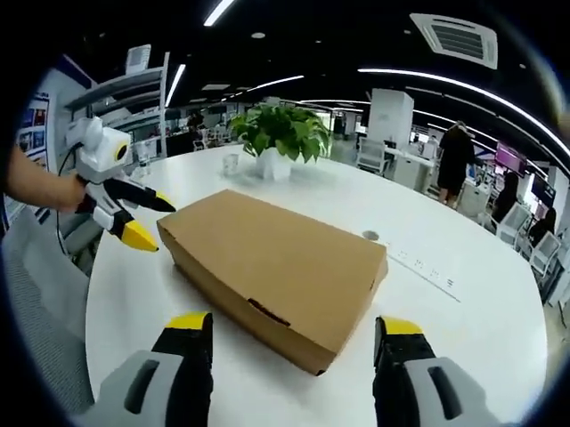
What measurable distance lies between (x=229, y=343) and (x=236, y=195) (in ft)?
0.787

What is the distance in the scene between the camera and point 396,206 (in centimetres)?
57.5

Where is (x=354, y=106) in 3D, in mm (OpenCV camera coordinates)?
(1976, -3988, 4941)

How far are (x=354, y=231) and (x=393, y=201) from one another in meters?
0.316

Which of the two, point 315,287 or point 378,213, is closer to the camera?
point 315,287

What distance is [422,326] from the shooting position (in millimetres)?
202

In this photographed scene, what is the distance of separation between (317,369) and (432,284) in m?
0.276

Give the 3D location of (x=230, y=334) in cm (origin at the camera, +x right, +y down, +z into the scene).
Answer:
(-7.7, 13.0, 19.5)

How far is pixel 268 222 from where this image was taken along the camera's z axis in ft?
0.811

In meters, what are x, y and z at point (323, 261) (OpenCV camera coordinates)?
(0.031, 0.033, 0.190)

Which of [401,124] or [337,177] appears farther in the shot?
[401,124]

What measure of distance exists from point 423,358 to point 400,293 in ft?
0.825

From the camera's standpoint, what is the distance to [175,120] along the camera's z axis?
4.785m

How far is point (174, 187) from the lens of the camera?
2.057ft

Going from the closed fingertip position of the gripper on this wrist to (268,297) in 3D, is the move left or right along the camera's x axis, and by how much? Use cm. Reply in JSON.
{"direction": "left", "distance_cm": 3.1}

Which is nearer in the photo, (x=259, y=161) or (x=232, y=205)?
(x=232, y=205)

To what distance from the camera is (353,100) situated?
4722 millimetres

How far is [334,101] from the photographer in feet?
16.668

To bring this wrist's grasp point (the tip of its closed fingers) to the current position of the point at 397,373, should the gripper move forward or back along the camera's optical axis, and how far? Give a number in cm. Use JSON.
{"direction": "back", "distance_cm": 8.0}

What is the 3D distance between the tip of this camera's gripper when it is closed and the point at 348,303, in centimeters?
3.9

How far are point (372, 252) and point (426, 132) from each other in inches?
275.89

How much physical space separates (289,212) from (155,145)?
229.7 cm

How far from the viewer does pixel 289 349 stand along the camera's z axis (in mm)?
149

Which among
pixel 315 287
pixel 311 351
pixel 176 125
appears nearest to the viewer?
pixel 311 351

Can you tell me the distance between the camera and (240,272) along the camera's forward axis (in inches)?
6.58

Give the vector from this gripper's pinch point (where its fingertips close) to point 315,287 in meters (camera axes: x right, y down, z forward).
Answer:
(0.008, -0.004, 0.030)

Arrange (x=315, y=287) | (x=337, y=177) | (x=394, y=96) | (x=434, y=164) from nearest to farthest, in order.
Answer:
(x=315, y=287) → (x=337, y=177) → (x=434, y=164) → (x=394, y=96)
